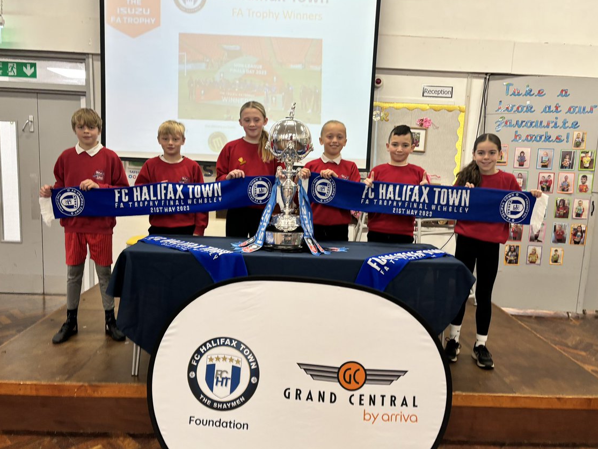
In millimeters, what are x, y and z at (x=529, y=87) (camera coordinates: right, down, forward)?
(2202, -1303, 3547)

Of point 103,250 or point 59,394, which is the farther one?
point 103,250

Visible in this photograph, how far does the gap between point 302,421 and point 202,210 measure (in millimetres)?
1233

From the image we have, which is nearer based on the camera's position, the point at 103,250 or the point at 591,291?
the point at 103,250

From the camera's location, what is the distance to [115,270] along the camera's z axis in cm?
161

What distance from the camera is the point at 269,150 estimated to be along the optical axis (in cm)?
199

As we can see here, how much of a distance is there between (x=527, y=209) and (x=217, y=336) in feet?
5.51

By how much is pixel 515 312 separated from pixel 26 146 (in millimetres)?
5242

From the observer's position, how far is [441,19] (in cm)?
357

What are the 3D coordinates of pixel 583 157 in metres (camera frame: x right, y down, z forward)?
(2.74, -0.64, 3.58)

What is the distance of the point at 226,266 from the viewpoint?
151cm

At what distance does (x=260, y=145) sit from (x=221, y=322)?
120cm

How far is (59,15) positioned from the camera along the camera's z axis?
350 centimetres

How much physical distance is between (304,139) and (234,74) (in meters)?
2.20

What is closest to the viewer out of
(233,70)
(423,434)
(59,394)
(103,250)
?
(423,434)

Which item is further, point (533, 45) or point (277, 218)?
point (533, 45)

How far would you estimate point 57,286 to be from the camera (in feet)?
13.1

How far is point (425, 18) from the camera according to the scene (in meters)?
3.56

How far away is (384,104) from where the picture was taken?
3.62 meters

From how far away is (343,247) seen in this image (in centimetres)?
177

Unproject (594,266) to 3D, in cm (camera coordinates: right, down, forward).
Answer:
(310, 44, 392)

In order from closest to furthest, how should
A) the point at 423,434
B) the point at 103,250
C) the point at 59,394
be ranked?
the point at 423,434
the point at 59,394
the point at 103,250

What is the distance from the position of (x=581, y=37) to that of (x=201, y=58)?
145 inches
